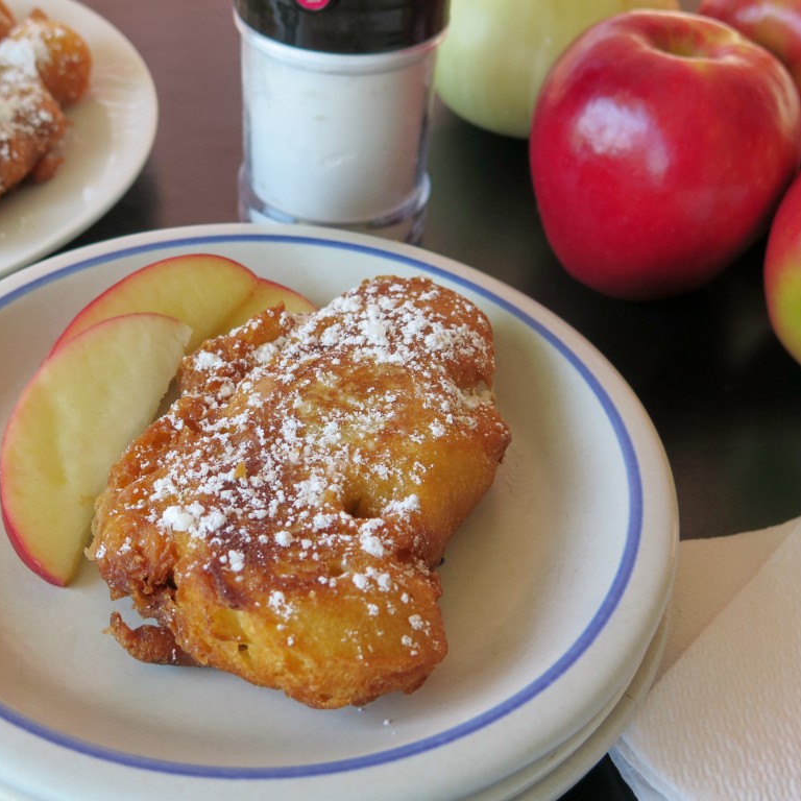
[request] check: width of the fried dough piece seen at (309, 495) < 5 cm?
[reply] no
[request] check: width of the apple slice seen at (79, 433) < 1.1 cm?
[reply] no
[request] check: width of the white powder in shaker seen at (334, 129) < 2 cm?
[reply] no
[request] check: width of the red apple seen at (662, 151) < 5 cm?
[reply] no
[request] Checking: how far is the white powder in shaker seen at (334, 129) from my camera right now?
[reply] roughly 39.5 cm
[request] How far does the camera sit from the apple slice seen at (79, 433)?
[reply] roughly 33.1 cm
